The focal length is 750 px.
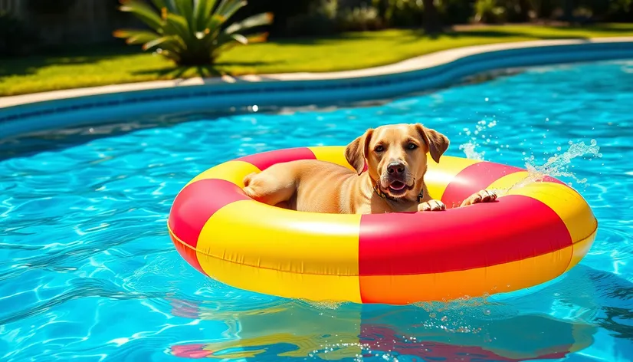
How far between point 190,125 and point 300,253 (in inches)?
281

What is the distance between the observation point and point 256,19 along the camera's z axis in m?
14.6

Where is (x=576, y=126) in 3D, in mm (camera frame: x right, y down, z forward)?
(3672, -773, 10625)

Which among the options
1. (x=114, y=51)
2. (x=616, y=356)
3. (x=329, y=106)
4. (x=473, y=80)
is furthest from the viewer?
(x=114, y=51)

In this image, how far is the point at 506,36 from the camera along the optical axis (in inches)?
821

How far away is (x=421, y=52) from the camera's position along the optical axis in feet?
54.7

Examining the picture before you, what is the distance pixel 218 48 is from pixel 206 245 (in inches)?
417

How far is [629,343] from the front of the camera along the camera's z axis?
14.8 ft

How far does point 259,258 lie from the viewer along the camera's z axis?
15.3ft

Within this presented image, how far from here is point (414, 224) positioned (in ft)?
14.8

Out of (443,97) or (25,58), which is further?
(25,58)

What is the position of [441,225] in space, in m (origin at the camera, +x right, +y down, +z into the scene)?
(0.75, 0.26, 4.49)

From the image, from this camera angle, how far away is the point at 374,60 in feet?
50.5

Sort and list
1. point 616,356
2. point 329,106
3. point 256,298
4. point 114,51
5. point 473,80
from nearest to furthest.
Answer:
point 616,356, point 256,298, point 329,106, point 473,80, point 114,51

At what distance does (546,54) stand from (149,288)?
46.0ft

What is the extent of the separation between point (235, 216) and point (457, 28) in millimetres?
21053

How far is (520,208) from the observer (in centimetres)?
466

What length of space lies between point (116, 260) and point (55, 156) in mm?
3910

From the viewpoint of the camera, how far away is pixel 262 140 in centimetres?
1023

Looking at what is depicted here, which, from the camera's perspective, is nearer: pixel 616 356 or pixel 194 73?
pixel 616 356

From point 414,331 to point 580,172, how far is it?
169 inches

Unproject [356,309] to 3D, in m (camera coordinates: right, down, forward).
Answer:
(0.27, 0.87, 5.10)

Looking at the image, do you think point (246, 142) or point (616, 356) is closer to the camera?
point (616, 356)
